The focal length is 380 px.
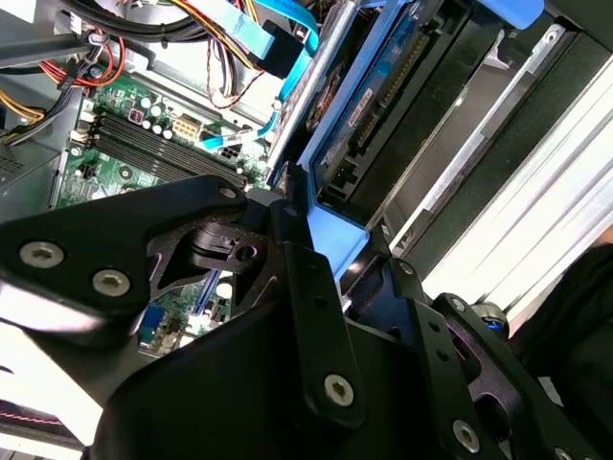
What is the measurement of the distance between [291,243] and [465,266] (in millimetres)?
380

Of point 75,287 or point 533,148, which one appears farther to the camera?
point 533,148

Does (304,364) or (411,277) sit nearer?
(304,364)

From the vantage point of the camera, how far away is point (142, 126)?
0.316m

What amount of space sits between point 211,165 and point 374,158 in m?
0.225

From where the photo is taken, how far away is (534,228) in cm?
40.2

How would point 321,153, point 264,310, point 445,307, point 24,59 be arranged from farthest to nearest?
1. point 24,59
2. point 321,153
3. point 445,307
4. point 264,310

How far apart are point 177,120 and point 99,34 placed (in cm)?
7.9

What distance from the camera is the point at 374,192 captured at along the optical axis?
141 mm

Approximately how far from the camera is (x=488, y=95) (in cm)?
18.2

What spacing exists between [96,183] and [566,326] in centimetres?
83.8

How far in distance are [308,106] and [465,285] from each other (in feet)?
1.097

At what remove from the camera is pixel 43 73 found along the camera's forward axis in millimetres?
306

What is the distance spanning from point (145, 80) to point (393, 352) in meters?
0.306

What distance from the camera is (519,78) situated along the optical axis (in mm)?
165

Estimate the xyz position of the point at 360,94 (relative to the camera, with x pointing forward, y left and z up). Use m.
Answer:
(0.141, -0.021, 0.050)

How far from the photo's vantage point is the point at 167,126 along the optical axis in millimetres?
315

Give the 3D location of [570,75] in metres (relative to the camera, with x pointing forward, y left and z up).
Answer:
(0.159, -0.112, 0.065)

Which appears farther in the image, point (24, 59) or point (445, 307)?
point (24, 59)

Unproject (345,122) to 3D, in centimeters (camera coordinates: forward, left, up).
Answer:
(14.7, -1.6, 4.1)

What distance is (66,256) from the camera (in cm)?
6.5

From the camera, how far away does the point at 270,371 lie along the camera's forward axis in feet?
0.229

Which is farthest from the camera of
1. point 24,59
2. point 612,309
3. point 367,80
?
point 612,309
